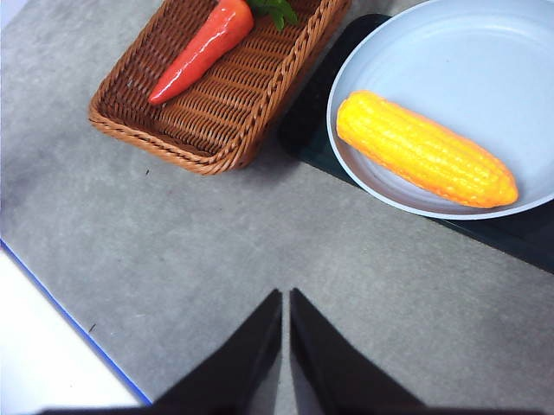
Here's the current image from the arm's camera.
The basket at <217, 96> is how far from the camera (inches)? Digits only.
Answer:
15.2
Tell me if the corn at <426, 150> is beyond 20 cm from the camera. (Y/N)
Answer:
Y.
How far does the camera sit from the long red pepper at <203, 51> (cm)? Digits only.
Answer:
38.6
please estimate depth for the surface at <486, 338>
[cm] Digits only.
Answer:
24.3
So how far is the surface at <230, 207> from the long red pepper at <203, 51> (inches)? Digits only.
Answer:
6.4
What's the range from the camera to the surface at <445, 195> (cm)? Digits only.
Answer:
25.9
